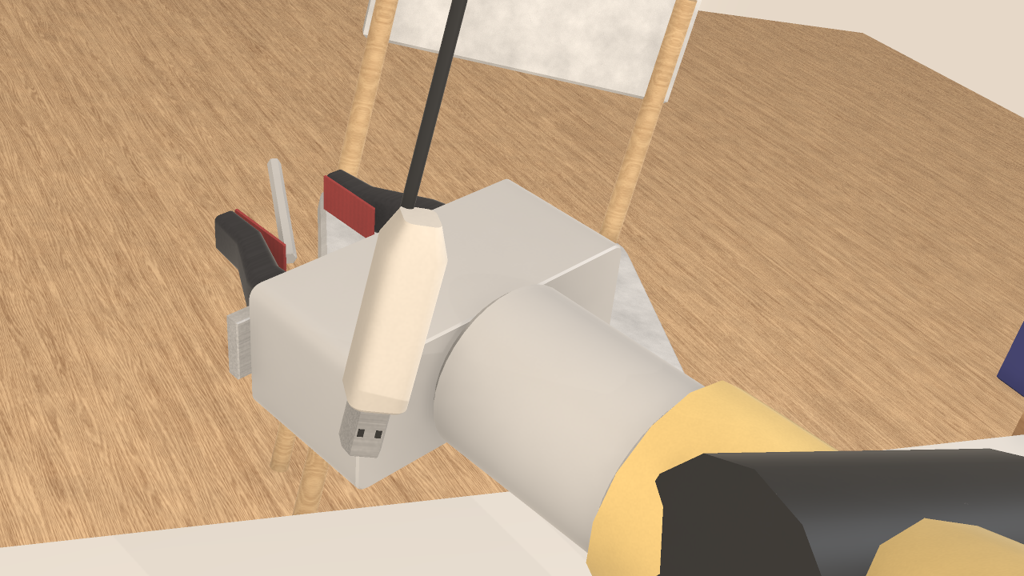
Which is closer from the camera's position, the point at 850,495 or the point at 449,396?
the point at 850,495

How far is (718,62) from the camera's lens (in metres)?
5.020

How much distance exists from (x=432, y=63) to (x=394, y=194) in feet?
11.769

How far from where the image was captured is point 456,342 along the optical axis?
0.411m

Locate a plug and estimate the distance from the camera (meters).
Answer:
(391, 326), 0.244 meters

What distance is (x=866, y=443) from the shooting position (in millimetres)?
2564

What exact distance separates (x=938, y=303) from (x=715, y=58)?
1.964 metres

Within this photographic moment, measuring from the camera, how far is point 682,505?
348mm

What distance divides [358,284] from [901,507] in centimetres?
18.4

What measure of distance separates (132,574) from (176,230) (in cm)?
203.2

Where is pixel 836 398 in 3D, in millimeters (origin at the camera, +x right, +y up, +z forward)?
(662, -226, 2706)

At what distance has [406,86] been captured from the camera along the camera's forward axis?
3.766 meters

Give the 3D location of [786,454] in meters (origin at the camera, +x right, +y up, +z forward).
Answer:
(0.072, -0.044, 0.348)

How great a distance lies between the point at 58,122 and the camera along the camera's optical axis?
2893mm

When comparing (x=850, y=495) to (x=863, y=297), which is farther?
(x=863, y=297)

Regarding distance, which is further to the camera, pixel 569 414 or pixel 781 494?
pixel 569 414

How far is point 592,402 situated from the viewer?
1.257 feet

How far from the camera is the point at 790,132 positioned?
441.8 cm
